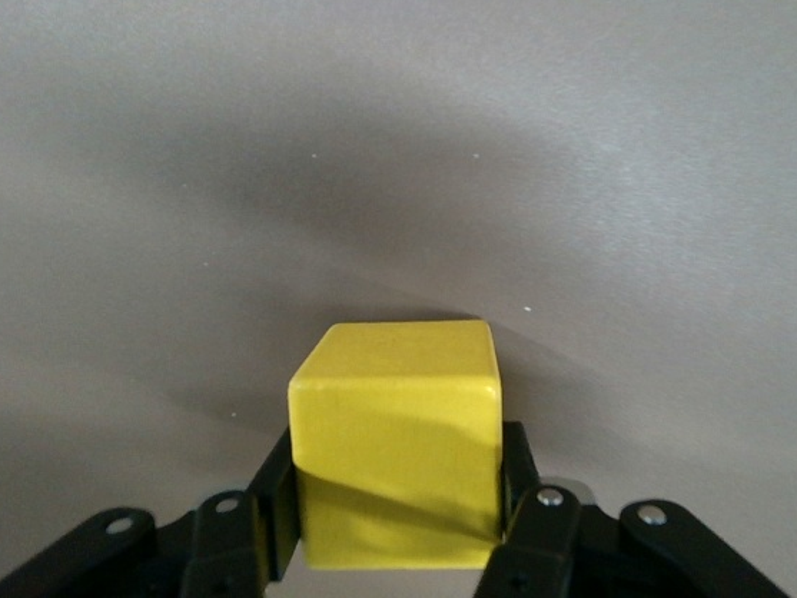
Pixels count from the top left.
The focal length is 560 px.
### Estimate how far from the lens the yellow block is.
(A) 0.129 meters
(B) 0.074 meters
A

### Give me the width of the yellow block, please.
(A) 0.107 meters
(B) 0.049 meters
(C) 0.023 meters
(D) 0.230 meters
B

